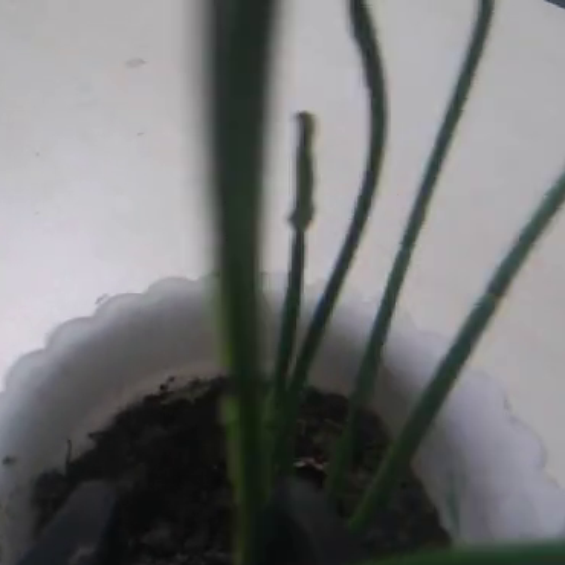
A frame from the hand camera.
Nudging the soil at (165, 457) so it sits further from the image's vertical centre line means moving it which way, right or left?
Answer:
left
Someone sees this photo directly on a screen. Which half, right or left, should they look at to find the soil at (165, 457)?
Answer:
left
